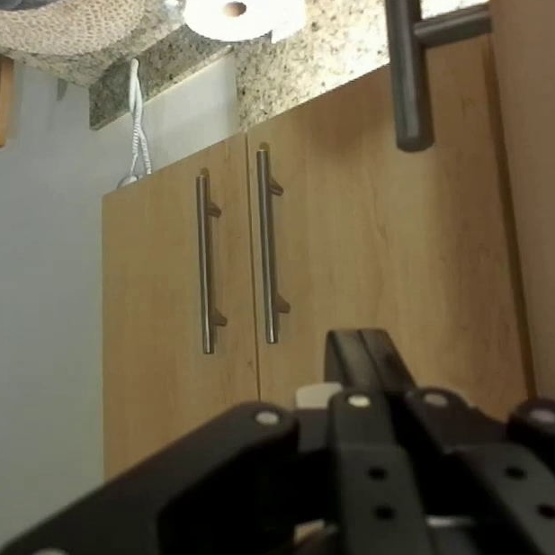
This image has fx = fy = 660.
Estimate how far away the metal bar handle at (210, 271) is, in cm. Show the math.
True span ≈ 21.4 cm
Edge pixels: (207, 170), (214, 348)
Span in pixels = √((214 − 207)² + (348 − 170)²) = 178 px
Depth = focal length × true span / span in pixels = 660 × 21.4 / 178 = 79.3 cm
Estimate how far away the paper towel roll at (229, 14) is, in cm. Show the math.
True span ≈ 18.4 cm
Edge pixels: (184, 14), (303, 14)
Span in pixels = 303 − 184 = 119 px
Depth = focal length × true span / span in pixels = 660 × 18.4 / 119 = 102.1 cm
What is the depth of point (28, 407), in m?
1.67
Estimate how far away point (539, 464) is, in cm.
9.9
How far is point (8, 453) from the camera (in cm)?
171.0
